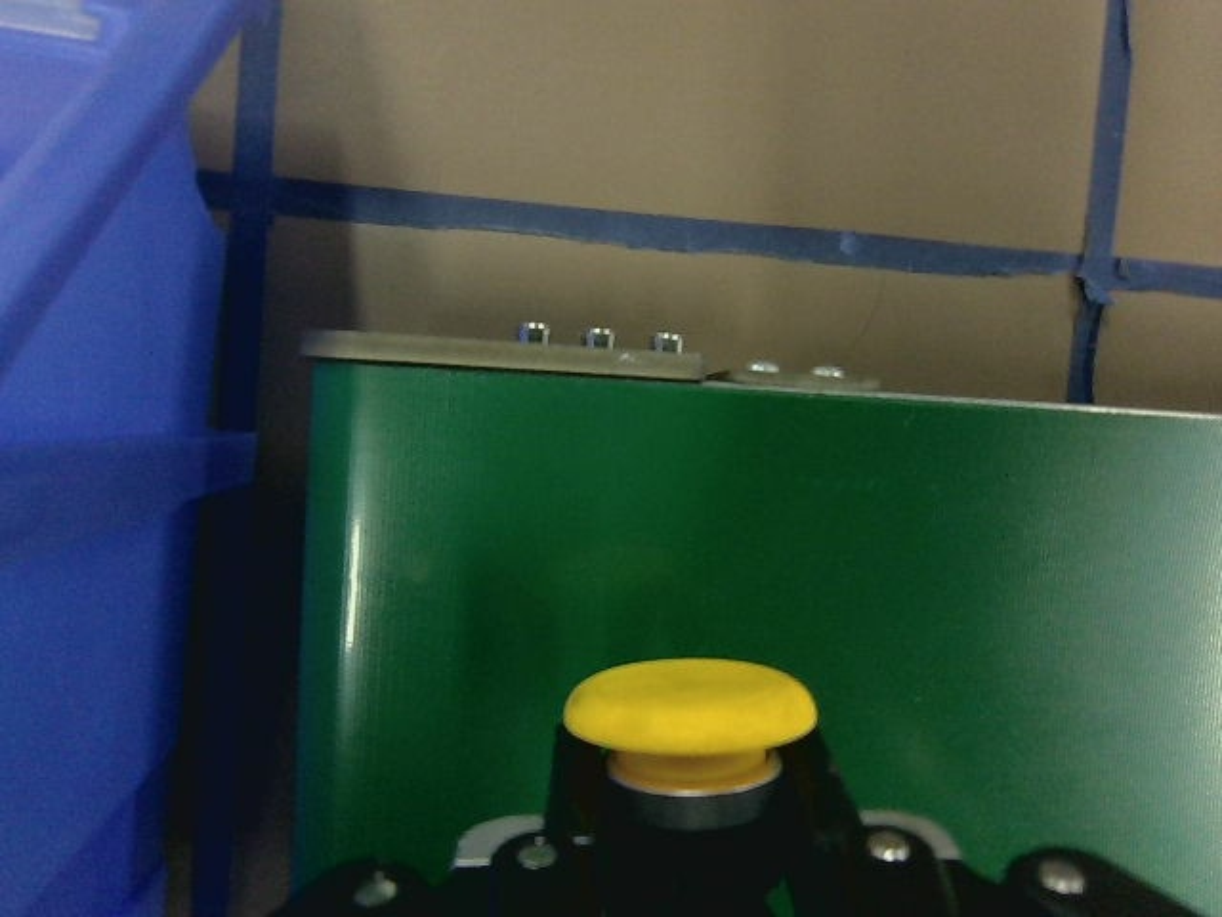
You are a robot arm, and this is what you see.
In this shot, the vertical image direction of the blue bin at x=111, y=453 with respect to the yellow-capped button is up.
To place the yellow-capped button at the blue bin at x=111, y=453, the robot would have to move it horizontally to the left in the image.
